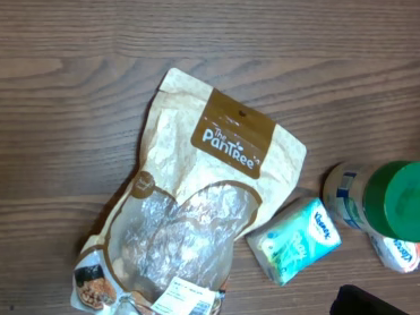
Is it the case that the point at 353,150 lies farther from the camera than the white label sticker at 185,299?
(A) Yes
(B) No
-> A
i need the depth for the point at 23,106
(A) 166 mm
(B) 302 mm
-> B
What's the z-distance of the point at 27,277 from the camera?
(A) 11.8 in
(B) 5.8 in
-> A
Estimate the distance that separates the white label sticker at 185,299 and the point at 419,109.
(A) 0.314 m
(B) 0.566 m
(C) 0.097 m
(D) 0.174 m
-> A
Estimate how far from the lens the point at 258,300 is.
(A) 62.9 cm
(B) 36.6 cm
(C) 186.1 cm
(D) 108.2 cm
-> B
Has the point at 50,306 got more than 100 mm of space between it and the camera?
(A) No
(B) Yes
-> B
